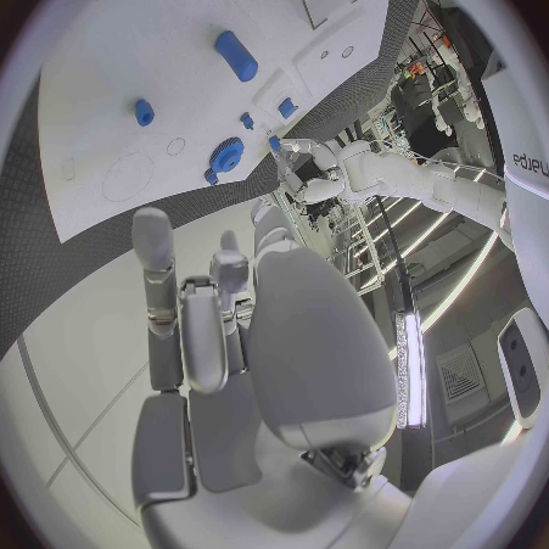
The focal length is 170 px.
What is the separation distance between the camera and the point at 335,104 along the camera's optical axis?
0.304 meters

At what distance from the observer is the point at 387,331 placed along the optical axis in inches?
74.37

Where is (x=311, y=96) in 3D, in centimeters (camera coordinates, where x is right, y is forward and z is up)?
(6.7, 22.6, 25.7)

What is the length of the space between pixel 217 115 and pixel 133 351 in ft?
3.766

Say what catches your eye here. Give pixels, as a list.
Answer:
- board [171,52]

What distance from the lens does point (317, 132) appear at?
41.5 cm

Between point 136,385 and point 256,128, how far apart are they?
4.092 feet

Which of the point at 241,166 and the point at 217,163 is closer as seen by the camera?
the point at 217,163

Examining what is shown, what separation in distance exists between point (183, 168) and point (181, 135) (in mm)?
60

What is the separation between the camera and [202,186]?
28.7cm

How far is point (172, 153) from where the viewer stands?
6.28 inches

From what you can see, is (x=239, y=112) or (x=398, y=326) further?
(x=398, y=326)

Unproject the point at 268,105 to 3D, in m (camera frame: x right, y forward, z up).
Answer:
(-0.009, 0.190, 0.197)

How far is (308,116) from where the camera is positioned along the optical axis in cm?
30.1

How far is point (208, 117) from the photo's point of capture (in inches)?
5.95

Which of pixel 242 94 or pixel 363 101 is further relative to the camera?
pixel 363 101

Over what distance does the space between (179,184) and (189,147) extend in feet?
0.223

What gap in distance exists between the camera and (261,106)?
0.183 meters
